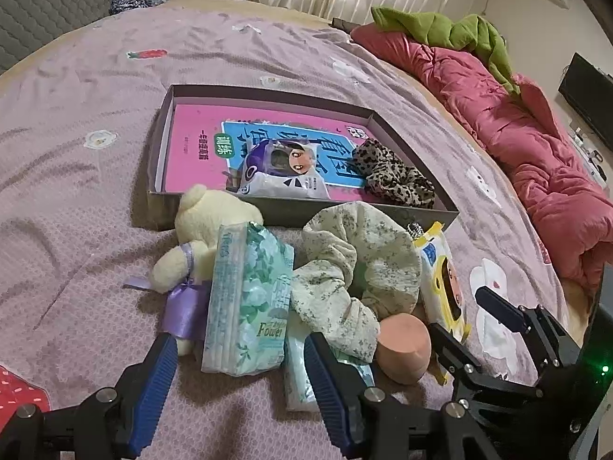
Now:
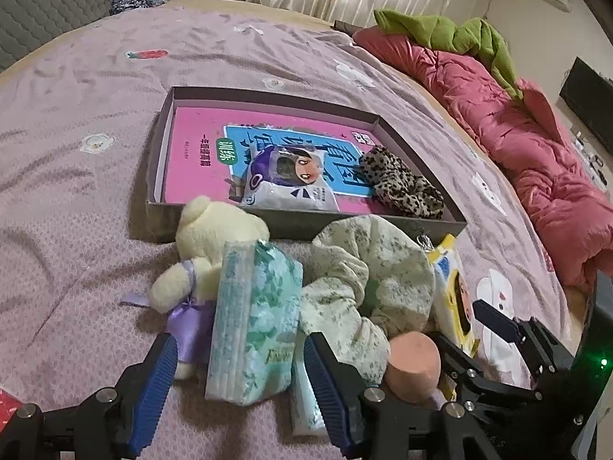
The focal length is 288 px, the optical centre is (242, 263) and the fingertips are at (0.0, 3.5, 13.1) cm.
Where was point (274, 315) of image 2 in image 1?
[266, 290]
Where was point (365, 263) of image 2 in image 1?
[352, 246]
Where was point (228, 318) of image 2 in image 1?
[222, 293]
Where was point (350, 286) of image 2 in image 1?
[338, 267]
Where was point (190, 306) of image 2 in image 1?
[188, 286]
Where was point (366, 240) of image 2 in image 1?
[353, 225]
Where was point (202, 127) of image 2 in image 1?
[200, 123]
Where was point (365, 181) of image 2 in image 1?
[358, 173]
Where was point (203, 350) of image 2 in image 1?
[200, 327]
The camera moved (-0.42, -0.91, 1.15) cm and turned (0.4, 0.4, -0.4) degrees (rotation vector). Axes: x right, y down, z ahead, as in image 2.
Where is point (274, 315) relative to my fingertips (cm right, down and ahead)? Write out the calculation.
Same point in image 1: (266, 290)
Lens distortion: small
Corrected for the turn = (266, 290) rotated by (-0.4, -0.4, 0.4) degrees = (264, 292)
Parallax in y = 292 - 315 = -23 px
Pixels from centre = 292 - 263 = 29 px
Depth = (focal length * move down - pixels from centre * move ahead) / parallax = (288 * (-0.91) - 29 * 1.15) / (-23) = (-262.08 - 33.35) / (-23) = -295.43 / (-23) = 12.8 cm
Right of the camera = (x - centre x) * depth / focal length = (274 - 242) * 12.8 / 288 = 1.4 cm
Down from the camera = (y - centre y) * depth / focal length = (315 - 263) * 12.8 / 288 = 2.3 cm
From the fingertips = (right, down, depth) - fingertips = (1.4, 2.3, 12.8) - (0.0, 3.5, 13.1) = (1.4, -1.2, -0.3) cm
If I closed now, would that point be between the fingertips? maybe
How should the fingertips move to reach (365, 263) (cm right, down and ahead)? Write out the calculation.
Same point in image 1: (352, 246)
Lens distortion: too large to triangulate
Depth by eye: about 16.2 cm
Right of the camera: about 7.3 cm
Down from the camera: about 0.0 cm
From the fingertips = (right, down, depth) - fingertips = (7.3, 0.0, 16.2) - (0.0, 3.5, 13.1) = (7.3, -3.5, 3.1) cm
If I closed now, would that point be between the fingertips? no
